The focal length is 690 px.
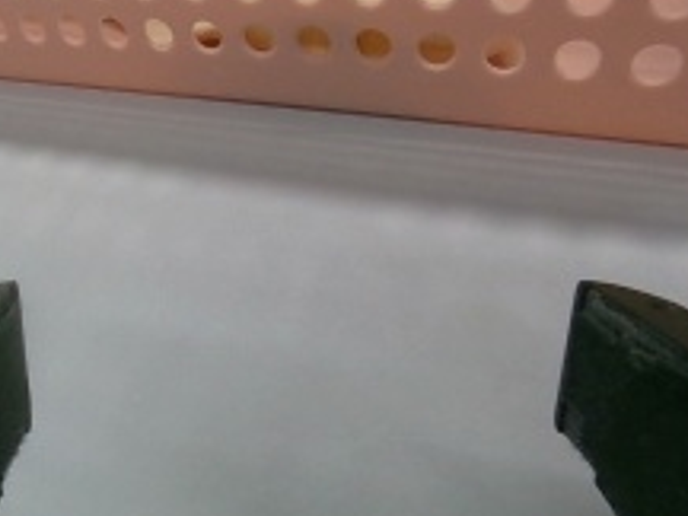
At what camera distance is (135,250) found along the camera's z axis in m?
0.164

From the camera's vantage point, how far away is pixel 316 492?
121 millimetres

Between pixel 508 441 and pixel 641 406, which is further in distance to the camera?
pixel 508 441

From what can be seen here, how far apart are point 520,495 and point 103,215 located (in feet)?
0.387

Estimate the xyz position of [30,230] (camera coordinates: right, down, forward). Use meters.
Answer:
(-0.082, -0.007, 0.172)

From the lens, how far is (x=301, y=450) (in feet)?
0.414

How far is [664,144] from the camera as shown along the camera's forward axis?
0.561 ft

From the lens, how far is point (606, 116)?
0.548 ft

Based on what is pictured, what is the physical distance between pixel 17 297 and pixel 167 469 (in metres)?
0.051

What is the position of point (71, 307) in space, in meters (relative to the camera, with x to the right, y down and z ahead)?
(-0.063, 0.011, 0.154)

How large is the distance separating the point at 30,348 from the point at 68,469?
0.034 m

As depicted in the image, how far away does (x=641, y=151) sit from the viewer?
0.171m

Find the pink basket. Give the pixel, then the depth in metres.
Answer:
(390, 11), 0.161 metres

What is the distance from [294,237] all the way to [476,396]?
56mm

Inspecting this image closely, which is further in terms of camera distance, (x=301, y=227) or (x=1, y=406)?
(x=301, y=227)

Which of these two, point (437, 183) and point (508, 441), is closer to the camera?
point (508, 441)

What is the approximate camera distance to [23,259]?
16.5 cm

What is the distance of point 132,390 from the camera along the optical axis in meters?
0.137
